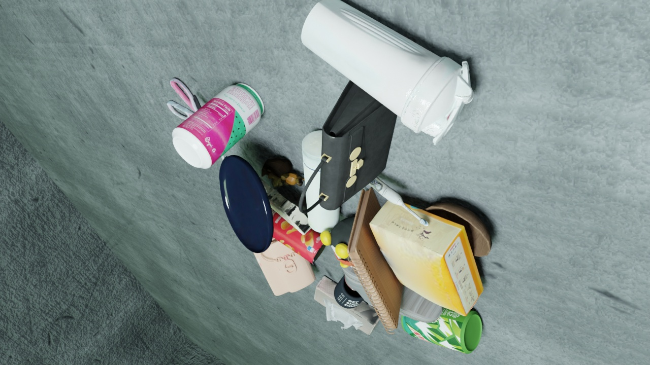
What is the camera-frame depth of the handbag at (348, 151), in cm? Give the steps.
Edge pixels: (360, 87), (326, 209)
Physical span across the line of sight ≈ 18.4 cm
Apparent span = √((360 - 326)² + (209 - 87)²) = 127 px
Focal length ≈ 470 px
Distance from the camera = focal length · physical span / apparent span = 470 · 18.4 / 127 = 68.1 cm
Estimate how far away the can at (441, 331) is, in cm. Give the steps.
Edge pixels: (402, 326), (482, 327)
Physical span across the line of sight ≈ 16.4 cm
Apparent span = √((482 - 402)² + (327 - 326)²) = 80 px
Distance from the camera = focal length · physical span / apparent span = 470 · 16.4 / 80 = 96.3 cm
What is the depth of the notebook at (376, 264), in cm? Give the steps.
Edge pixels: (361, 192), (397, 326)
Physical span across the line of sight ≈ 25.1 cm
Apparent span = √((397 - 361)² + (326 - 192)²) = 139 px
Distance from the camera = focal length · physical span / apparent span = 470 · 25.1 / 139 = 84.9 cm
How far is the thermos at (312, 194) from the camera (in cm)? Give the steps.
Edge pixels: (306, 134), (328, 230)
Physical span across the line of sight ≈ 18.4 cm
Apparent span = √((328 - 306)² + (230 - 134)²) = 98 px
Distance from the camera = focal length · physical span / apparent span = 470 · 18.4 / 98 = 88.2 cm
